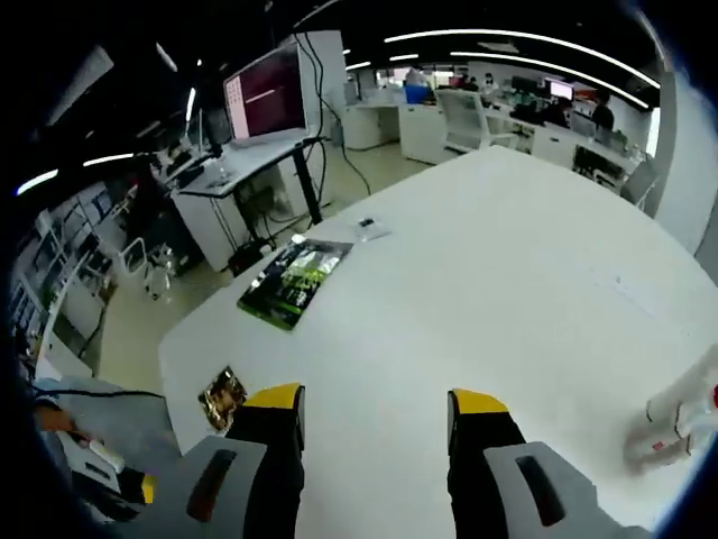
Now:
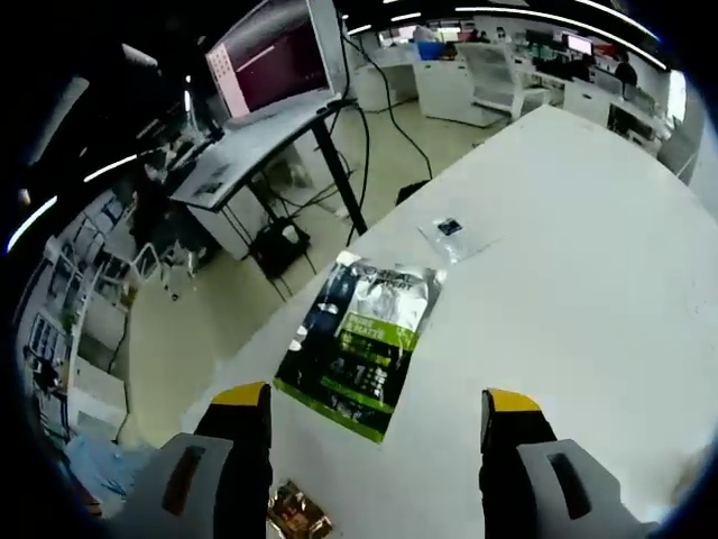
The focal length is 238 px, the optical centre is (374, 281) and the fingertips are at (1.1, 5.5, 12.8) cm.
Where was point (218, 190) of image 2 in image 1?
[223, 186]
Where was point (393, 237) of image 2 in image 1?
[331, 228]
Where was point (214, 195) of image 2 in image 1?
[223, 188]
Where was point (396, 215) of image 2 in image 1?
[337, 218]
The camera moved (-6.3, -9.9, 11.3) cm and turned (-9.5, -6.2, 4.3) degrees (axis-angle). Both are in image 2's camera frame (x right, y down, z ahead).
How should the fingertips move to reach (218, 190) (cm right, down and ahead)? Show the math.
In image 1: (223, 186)
Lens distortion: too large to triangulate
Depth ≈ 20.6 cm
Right of the camera ≈ -17.2 cm
Down from the camera ≈ -10.1 cm
From the fingertips = (right, down, depth) − fingertips = (-17.2, -10.1, 20.6) − (1.1, 5.5, 12.8) = (-18.3, -15.6, 7.8) cm
Between the fingers? no
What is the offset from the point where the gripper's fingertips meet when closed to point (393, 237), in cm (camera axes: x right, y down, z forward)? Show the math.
In image 1: (331, 228)
Lens distortion: small
With the camera's turn undone = (331, 228) rotated by (9.5, 6.2, -4.3) degrees = (350, 188)
Shift in y = 188 − 237 = -49 px
Pixels from centre = 188 − 281 = -93 px
Depth = (focal length × move down − pixels from centre × move ahead) ÷ shift = (238 × (-9.9) − (-93) × 11.3) ÷ (-49) = (-2356.2 − (-1050.9)) ÷ (-49) = -1305.3 ÷ (-49) = 26.6 cm
Right of the camera = (x − centre x) × depth ÷ focal length = (393 − 374) × 26.6 ÷ 238 = 2.1 cm
Down from the camera = (y − centre y) × depth ÷ focal length = (237 − 281) × 26.6 ÷ 238 = -4.9 cm
From the fingertips = (right, down, depth) − fingertips = (2.1, -4.9, 26.6) − (1.1, 5.5, 12.8) = (1.0, -10.4, 13.8) cm
Between the fingers? no
